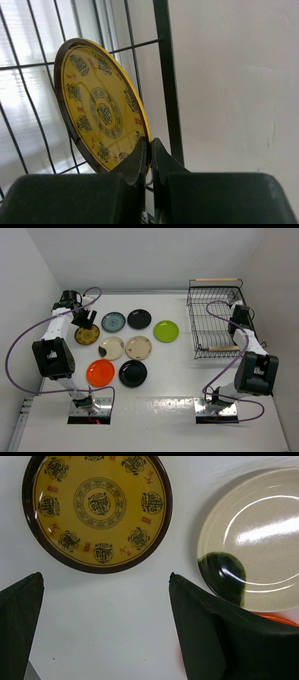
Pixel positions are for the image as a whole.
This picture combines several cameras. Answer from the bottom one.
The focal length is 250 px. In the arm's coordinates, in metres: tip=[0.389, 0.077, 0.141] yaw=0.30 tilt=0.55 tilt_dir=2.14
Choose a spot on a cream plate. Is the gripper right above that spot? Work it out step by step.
Cream plate: at (262, 538)
Where the gripper would land: (129, 525)
Offset right in the image ~ 0.136 m
Offset up in the image ~ -0.012 m
Image right, in the arm's axes = (cos(yaw), sin(yaw)) = (cos(0.30), sin(0.30)) = (0.955, 0.296)
Image up, in the arm's axes = (-sin(yaw), cos(yaw)) = (-0.296, 0.955)
Move = offset right * image right + offset up * image up = 0.136 * (0.955, 0.296) + (-0.012) * (-0.296, 0.955) = (0.133, 0.029) m
Target = tip + move = (0.389, 0.077) + (0.133, 0.029) = (0.522, 0.106) m
Length of the move = sqrt(0.133**2 + 0.029**2) = 0.136 m
Lined up (within 0.02 m)? 0.136 >= 0.02, so no
